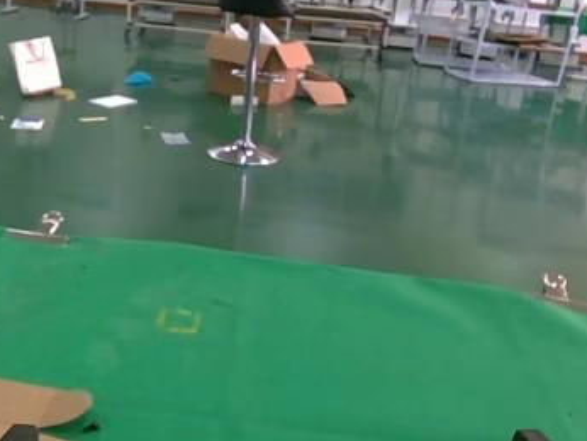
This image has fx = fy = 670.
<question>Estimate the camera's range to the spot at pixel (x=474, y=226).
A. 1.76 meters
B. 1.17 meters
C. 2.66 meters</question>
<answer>C.</answer>
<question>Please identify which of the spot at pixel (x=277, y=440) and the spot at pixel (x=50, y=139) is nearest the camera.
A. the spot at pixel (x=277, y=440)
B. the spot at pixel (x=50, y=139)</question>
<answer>A.</answer>
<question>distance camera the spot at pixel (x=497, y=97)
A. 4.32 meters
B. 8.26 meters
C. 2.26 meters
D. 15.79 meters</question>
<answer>A.</answer>
